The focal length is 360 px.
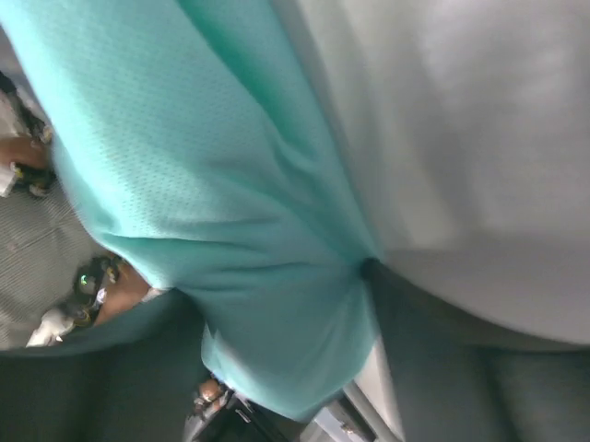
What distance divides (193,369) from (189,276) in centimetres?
3.1

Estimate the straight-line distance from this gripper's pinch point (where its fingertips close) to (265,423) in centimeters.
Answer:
25.3

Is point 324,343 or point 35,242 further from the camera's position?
point 35,242

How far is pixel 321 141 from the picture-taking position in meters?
0.109

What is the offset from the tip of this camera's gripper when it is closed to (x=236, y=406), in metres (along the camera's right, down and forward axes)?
(-0.052, 0.149, 0.174)

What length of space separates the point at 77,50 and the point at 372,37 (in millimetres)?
70

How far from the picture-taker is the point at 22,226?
0.751 m

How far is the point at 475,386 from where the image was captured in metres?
0.061

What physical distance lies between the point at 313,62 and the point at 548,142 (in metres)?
0.063

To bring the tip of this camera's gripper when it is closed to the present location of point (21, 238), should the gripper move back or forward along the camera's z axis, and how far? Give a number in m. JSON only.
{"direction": "forward", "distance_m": 0.602}

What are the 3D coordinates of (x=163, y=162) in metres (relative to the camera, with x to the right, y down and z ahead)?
(-0.034, -0.016, 0.091)

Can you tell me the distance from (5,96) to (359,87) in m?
0.769

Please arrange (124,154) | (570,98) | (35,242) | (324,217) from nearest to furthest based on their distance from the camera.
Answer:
(570,98) → (124,154) → (324,217) → (35,242)

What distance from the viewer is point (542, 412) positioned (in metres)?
0.049

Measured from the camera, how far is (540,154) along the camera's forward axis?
0.073 m

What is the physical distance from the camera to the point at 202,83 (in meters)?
0.089

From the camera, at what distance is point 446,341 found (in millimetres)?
73

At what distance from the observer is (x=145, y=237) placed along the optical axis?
99 mm

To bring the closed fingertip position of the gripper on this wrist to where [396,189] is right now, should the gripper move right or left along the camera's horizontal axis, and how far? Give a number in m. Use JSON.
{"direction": "right", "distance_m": 0.034}

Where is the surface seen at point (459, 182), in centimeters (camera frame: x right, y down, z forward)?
(4.3, -1.1, 9.3)

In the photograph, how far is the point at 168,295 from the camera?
10.2cm

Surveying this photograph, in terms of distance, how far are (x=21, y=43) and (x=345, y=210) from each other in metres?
0.098

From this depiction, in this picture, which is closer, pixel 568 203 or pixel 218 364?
pixel 568 203

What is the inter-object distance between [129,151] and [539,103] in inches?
3.64

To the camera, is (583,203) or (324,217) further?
(324,217)

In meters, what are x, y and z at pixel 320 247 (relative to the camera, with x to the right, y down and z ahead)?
(0.008, 0.007, 0.119)

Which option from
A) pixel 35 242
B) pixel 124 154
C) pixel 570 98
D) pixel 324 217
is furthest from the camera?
pixel 35 242
